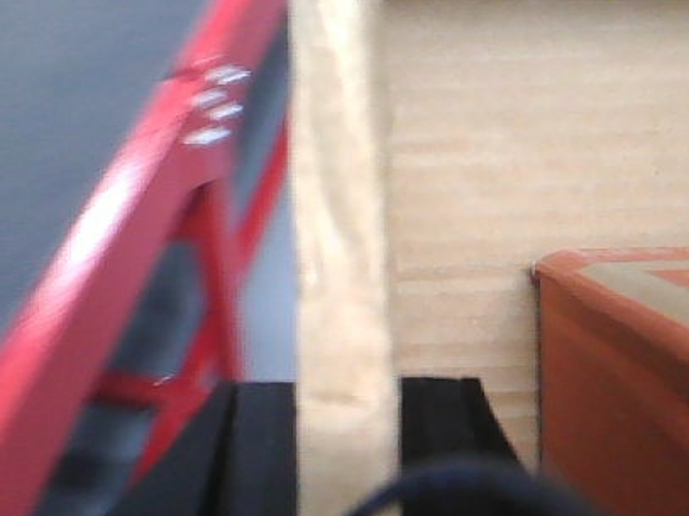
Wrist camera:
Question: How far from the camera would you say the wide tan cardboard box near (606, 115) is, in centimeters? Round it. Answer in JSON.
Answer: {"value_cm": 26}

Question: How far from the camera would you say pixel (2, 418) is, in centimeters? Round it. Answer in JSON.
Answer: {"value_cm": 47}

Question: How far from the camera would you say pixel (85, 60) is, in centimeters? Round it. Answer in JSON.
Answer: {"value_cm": 72}

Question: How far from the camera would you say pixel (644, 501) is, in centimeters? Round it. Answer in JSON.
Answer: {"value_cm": 21}

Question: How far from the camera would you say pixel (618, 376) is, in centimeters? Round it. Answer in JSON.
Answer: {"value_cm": 21}

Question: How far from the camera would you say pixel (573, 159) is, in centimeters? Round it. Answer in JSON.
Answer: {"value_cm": 26}

